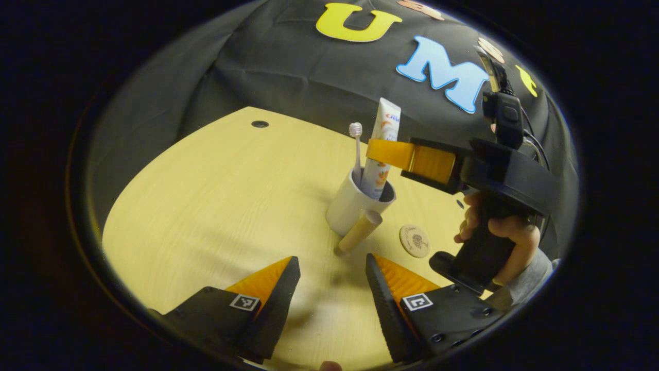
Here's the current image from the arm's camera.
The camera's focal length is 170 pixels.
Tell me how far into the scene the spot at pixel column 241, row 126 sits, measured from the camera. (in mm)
421 millimeters
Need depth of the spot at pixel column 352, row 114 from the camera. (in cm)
54 centimeters
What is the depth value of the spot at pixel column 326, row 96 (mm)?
500 millimeters
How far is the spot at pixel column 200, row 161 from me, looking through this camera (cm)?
26 centimeters
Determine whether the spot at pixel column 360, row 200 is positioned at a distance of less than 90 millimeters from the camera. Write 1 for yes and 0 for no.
0
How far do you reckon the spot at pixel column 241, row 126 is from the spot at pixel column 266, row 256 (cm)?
44 centimeters
